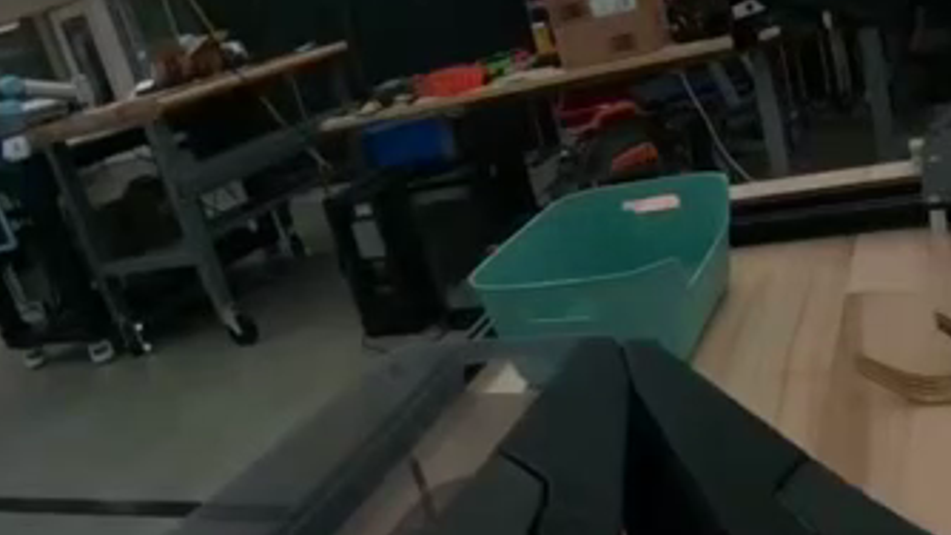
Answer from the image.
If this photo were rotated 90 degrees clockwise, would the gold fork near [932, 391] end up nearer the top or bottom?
bottom
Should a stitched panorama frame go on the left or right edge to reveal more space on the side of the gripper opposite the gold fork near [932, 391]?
left
